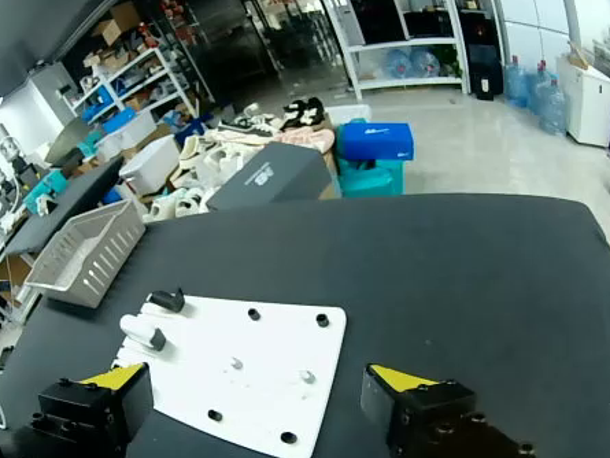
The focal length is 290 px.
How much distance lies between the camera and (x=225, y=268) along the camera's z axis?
1.307ft

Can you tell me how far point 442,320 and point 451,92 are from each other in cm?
302.8

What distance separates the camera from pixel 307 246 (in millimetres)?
384

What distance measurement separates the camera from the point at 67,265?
1.979 ft

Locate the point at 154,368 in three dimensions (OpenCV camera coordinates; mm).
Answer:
(-182, 170, 290)

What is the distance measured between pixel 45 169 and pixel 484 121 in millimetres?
5284

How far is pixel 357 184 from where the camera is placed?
1.23m

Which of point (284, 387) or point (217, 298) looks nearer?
point (284, 387)

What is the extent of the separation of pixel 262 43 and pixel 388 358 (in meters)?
4.56

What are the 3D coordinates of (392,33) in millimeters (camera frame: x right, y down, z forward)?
(907, -1867, 2218)

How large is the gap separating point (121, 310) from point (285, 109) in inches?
48.00

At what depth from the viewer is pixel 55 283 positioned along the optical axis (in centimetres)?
56.0

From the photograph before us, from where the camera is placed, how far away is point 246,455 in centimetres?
20.2

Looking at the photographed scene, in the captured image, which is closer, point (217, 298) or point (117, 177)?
point (217, 298)

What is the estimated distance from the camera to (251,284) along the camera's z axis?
0.36 metres

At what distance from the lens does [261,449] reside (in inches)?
7.84

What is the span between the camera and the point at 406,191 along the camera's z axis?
1.59 meters

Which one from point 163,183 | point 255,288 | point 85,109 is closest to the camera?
point 255,288

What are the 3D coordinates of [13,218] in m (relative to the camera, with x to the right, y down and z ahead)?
(-2.978, -0.233, 1.851)

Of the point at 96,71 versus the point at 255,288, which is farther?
the point at 96,71

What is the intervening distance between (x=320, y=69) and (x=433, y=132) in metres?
2.41

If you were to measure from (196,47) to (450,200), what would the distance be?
3832 millimetres

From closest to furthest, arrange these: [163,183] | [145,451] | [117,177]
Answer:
[145,451], [117,177], [163,183]
